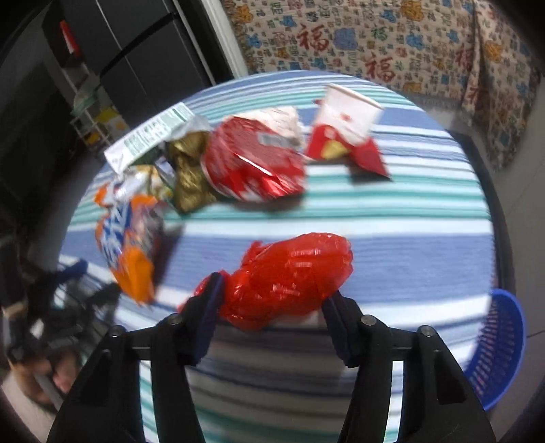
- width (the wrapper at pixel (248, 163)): 0.09 meters
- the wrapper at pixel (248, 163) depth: 0.16 meters
